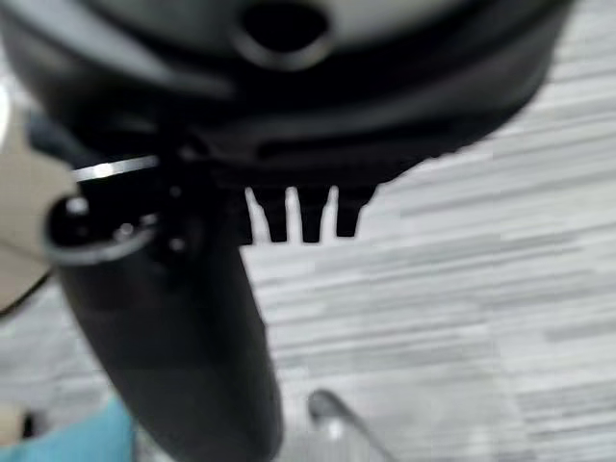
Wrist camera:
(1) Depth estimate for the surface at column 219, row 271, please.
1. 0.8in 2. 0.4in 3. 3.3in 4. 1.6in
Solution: 3.
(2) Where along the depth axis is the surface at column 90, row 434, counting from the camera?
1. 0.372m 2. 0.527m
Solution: 2.
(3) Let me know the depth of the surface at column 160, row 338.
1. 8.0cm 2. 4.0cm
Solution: 1.
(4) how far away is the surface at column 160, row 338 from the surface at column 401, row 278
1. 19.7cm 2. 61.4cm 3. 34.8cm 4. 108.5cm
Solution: 2.
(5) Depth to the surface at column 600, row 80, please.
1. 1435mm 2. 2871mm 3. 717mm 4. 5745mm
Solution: 3.
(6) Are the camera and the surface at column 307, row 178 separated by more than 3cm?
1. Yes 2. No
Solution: 1.
